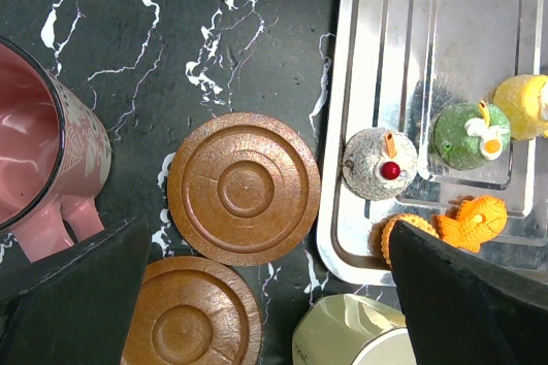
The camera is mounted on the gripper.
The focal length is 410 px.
- sideways offset the tray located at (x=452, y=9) vs gripper
- Right 15.3 cm
- How much farther forward along the approach axis is the tray than the fingertips?
- 24.7 cm
